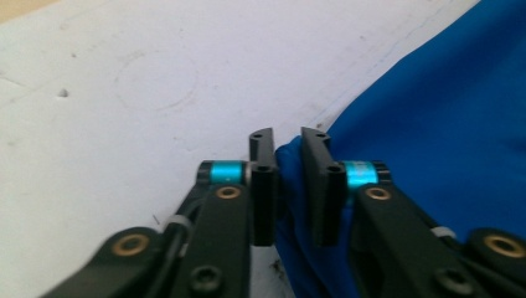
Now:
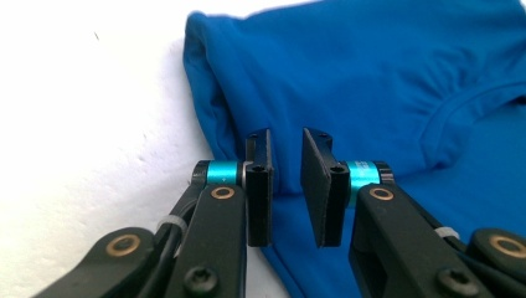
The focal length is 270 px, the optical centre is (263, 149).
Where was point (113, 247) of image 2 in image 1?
on the gripper
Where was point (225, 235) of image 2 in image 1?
on the gripper
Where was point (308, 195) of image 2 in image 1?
on the gripper
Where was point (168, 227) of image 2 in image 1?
on the gripper
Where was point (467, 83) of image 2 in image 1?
out of view
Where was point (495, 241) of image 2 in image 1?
on the gripper
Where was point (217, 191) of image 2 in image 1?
on the gripper
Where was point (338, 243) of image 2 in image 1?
on the gripper
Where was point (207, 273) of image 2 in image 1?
on the gripper
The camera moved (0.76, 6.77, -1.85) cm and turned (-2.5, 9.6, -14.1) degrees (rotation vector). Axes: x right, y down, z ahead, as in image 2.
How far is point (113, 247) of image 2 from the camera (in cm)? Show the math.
Match in image 1: it moves with the camera, so can't triangulate
Estimated depth ≈ 5.5 cm
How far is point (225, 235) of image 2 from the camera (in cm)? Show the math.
Match in image 1: it moves with the camera, so can't triangulate
Estimated depth ≈ 5.6 cm
